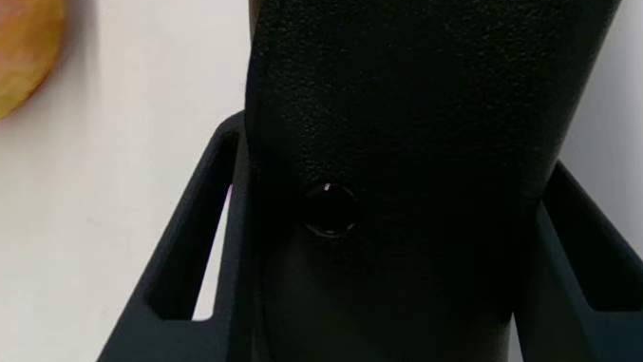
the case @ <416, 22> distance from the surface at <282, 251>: 0.05 metres
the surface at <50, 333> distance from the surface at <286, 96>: 0.15 metres
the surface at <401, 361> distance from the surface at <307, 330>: 0.02 metres
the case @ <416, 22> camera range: 0.08 metres
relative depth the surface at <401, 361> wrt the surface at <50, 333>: -0.09 metres
